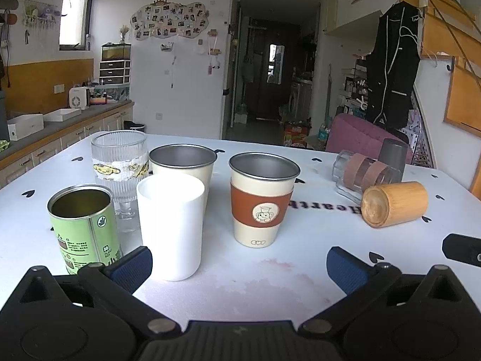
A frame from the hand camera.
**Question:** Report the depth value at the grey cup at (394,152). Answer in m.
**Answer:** 0.47m

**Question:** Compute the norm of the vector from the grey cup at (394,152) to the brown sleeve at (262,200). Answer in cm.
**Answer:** 36cm

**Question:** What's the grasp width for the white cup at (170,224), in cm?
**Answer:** 6cm

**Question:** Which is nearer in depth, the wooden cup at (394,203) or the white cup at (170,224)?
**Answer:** The white cup

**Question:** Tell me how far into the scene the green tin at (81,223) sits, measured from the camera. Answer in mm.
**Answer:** 203mm

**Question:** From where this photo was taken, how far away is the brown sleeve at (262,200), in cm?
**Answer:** 28cm

